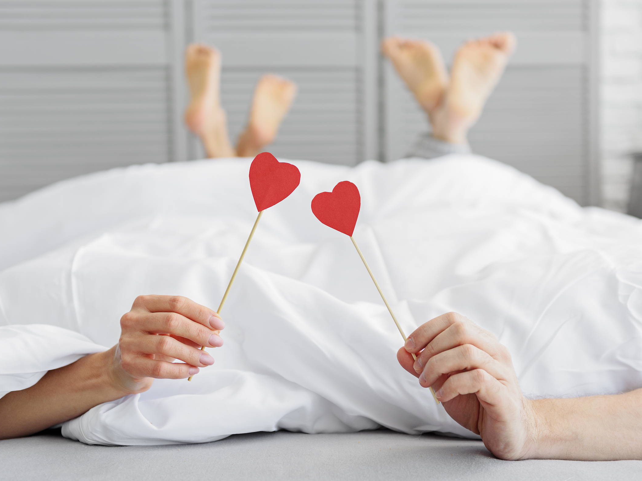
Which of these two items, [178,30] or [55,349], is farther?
[178,30]

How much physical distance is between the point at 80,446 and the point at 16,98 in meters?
2.31

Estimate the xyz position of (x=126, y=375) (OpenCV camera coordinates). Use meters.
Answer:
(-0.21, 0.15, 0.61)

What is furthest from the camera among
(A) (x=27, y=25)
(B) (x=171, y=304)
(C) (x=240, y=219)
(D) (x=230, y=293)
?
(A) (x=27, y=25)

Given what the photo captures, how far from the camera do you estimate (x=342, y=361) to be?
0.64 meters

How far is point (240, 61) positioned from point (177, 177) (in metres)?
1.38

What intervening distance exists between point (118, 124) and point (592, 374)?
2.34 m

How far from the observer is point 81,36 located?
247 centimetres

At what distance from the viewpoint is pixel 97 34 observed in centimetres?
247

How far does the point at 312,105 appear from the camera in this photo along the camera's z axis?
257 centimetres

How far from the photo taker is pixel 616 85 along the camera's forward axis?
2.68 meters

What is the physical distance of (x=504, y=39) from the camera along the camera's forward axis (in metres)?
1.78

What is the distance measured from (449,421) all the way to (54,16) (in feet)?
8.29

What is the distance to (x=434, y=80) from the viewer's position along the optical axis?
1894 mm

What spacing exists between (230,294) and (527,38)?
2359mm

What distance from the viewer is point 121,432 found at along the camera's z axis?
614 millimetres

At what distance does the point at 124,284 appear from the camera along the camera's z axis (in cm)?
76

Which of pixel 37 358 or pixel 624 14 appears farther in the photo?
pixel 624 14

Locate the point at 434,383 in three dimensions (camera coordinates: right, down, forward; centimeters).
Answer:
(11, 14, 57)

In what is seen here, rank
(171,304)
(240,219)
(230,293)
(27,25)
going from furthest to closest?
(27,25) → (240,219) → (230,293) → (171,304)

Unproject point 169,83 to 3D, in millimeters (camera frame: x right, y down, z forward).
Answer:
(-676, -699, 2515)

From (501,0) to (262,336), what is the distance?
2436mm

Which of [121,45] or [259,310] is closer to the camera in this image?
[259,310]
